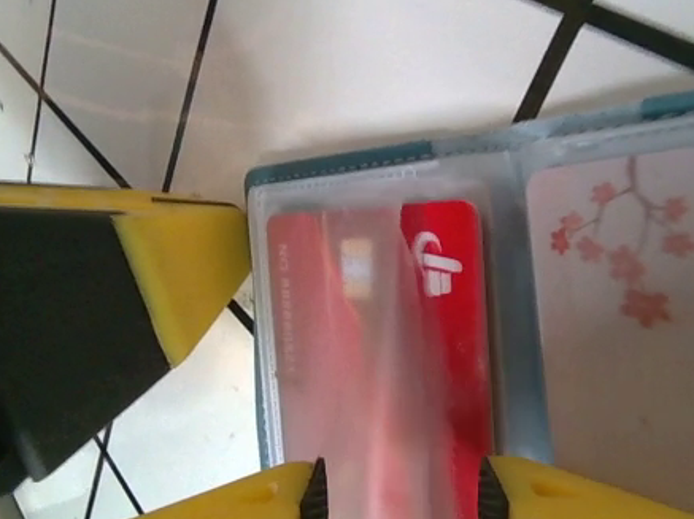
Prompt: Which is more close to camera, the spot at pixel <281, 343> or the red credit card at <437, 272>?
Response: red credit card at <437, 272>

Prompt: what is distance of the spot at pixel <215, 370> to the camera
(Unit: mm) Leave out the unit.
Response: 184

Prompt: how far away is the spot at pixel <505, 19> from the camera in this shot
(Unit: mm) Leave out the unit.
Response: 108

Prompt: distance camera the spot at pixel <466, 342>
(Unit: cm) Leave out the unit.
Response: 10.6

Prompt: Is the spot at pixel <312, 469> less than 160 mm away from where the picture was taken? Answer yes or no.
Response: Yes.

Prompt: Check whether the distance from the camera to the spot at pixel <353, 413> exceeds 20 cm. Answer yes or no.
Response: No.

